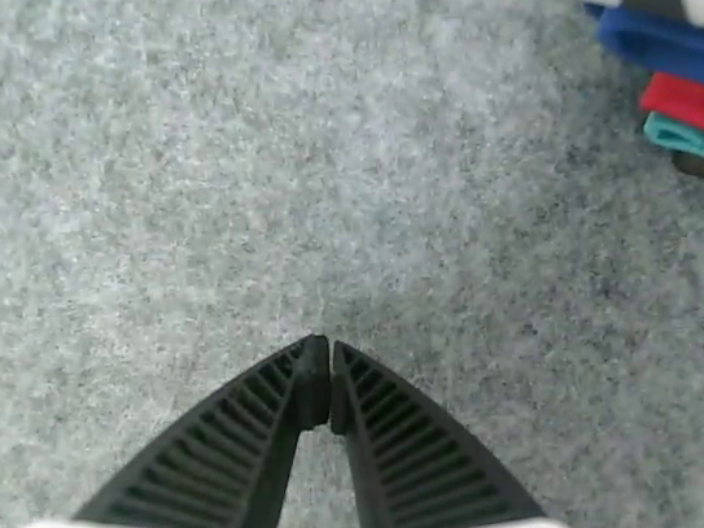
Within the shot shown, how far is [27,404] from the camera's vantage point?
0.14 m

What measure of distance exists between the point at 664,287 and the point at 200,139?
0.383 feet

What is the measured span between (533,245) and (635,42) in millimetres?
51

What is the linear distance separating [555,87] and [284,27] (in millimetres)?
69

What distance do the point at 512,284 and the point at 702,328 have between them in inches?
1.74

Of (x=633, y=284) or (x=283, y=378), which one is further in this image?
(x=633, y=284)

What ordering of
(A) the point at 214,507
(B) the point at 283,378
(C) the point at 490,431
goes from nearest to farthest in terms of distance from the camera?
1. (A) the point at 214,507
2. (B) the point at 283,378
3. (C) the point at 490,431

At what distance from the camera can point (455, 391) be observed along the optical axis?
13.6 cm

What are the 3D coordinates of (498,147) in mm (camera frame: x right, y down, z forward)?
(35, -28, 140)

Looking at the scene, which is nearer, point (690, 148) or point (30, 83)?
point (690, 148)

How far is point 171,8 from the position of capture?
14.9 cm

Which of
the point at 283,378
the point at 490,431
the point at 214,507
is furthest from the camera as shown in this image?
the point at 490,431

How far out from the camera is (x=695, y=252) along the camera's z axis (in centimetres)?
13.5

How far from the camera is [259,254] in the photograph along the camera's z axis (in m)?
0.14

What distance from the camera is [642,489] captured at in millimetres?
131

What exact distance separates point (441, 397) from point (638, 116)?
0.08 meters

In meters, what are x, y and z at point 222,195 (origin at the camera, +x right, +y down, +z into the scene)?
(-0.032, -0.017, 0.144)

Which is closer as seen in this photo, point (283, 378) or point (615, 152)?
point (283, 378)

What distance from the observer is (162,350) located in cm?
14.1

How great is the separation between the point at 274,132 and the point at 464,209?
50mm

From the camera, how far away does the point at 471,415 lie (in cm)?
13.5

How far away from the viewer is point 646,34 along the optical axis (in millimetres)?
97

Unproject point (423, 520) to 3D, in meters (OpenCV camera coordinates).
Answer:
(0.010, 0.035, 0.080)
